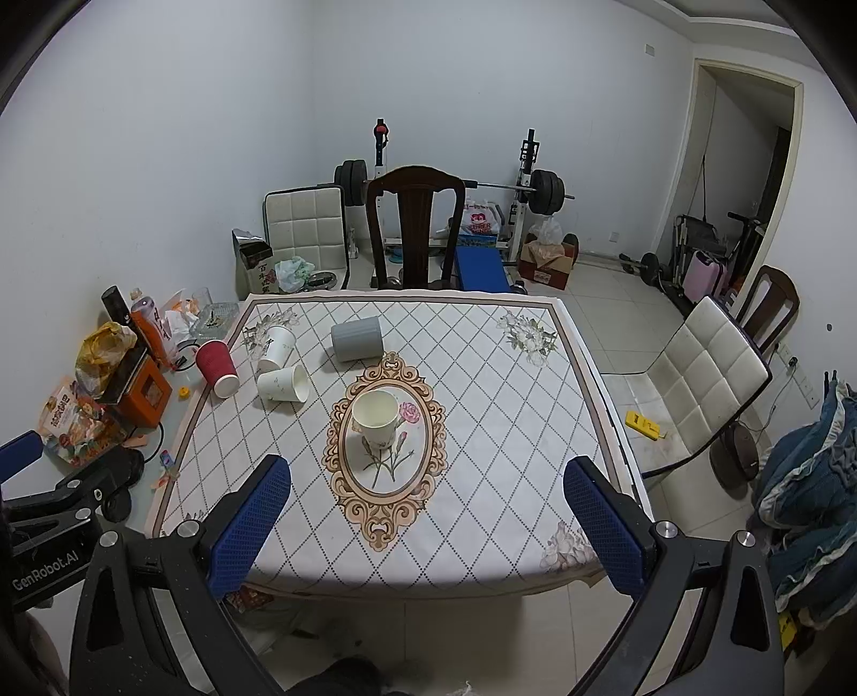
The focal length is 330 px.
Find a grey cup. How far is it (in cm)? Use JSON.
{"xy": [358, 338], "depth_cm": 65.6}
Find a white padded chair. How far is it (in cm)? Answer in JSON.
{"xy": [702, 375], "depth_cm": 82.8}
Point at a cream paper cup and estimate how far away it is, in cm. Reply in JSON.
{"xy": [376, 417], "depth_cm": 51.0}
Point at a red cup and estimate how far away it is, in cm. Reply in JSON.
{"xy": [216, 361], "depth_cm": 59.7}
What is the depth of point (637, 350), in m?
1.86
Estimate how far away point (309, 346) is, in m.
0.73
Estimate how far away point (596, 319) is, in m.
2.06
